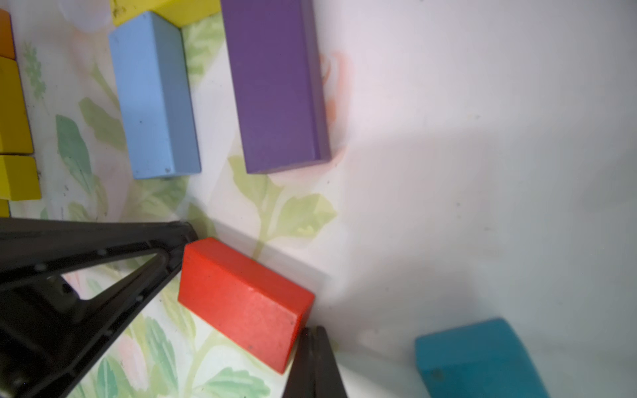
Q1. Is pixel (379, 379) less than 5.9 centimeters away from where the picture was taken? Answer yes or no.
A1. No.

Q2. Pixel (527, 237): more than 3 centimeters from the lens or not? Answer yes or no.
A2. Yes.

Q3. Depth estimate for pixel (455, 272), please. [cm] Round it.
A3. 7 centimeters.

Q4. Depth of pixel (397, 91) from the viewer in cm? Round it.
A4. 7 centimeters.

